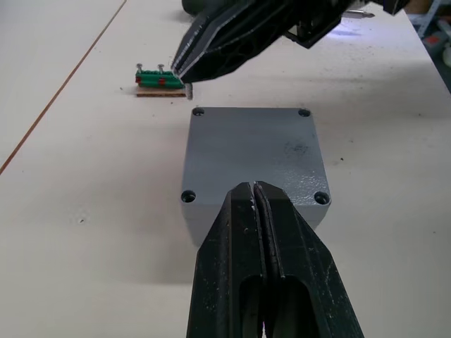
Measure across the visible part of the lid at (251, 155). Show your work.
Real span ≈ 7.4 cm
Opposite edges: (185, 155), (321, 157)
Apparent span = sqrt((321 - 185)^2 + (157 - 155)^2) = 136 px
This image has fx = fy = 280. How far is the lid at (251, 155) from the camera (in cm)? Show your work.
Depth = focal length * real span / apparent span = 280 * 7.4 / 136 = 15.2 cm
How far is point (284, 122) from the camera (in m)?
0.17
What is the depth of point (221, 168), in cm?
14.4
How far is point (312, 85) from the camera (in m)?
0.28
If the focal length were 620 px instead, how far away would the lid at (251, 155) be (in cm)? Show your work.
Depth = focal length * real span / apparent span = 620 * 7.4 / 136 = 33.7 cm
